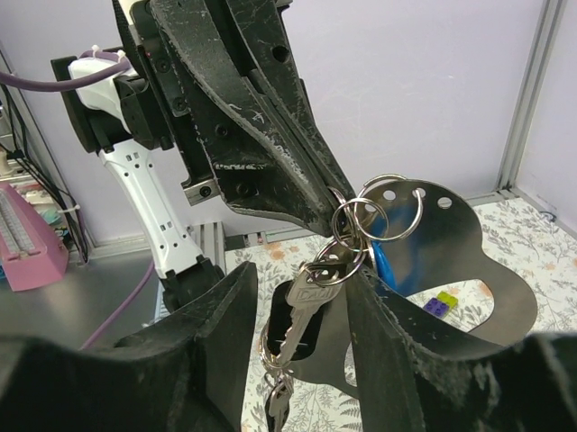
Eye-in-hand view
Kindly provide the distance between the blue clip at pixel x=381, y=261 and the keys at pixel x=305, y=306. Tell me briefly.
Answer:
Close to 3.6 cm.
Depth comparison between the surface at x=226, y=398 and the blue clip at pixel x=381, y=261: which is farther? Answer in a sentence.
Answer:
The blue clip at pixel x=381, y=261 lies farther out.
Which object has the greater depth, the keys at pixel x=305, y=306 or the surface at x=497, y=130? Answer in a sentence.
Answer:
The surface at x=497, y=130 sits farther back.
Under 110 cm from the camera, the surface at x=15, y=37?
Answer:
Yes.
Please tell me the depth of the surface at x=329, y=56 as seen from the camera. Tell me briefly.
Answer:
About 74.4 cm.
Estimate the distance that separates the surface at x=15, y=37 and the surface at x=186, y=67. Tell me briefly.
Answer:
~66.7 cm
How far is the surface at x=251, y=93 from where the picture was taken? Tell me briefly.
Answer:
About 15.8 cm.
